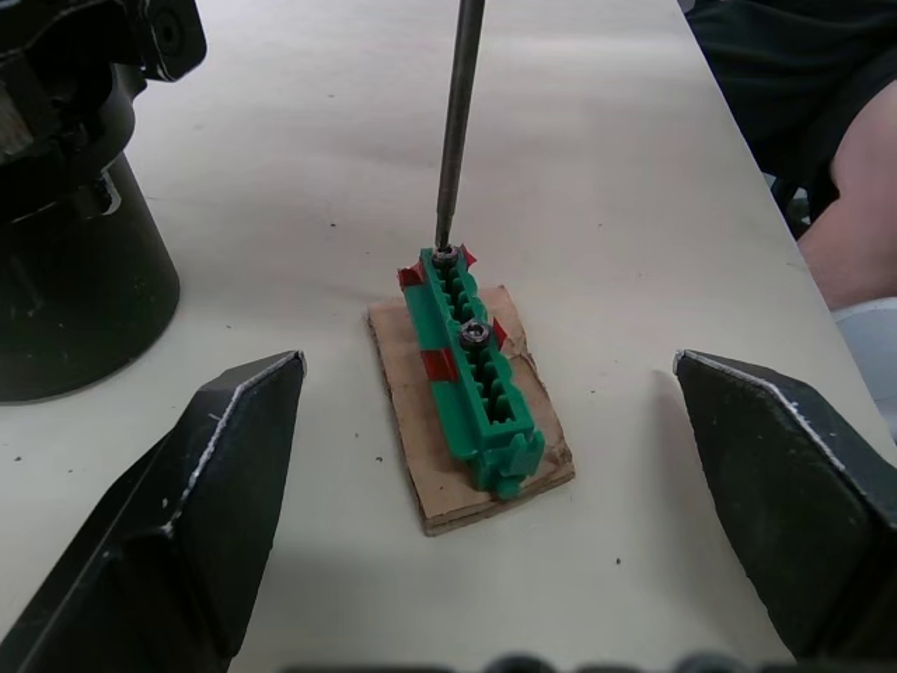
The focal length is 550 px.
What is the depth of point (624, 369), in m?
0.11
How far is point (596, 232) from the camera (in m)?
0.14
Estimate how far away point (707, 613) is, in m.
0.08
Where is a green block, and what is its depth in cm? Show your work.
Pixel: (494, 435)
Endpoints: (432, 389), (504, 357)
Apparent size = √((504 − 432)² + (389 − 357)²) = 79 px
Actual size ≈ 1.3 cm
Distance = focal length × actual size ÷ apparent size = 550 × 1.3 ÷ 79 = 9.1 cm
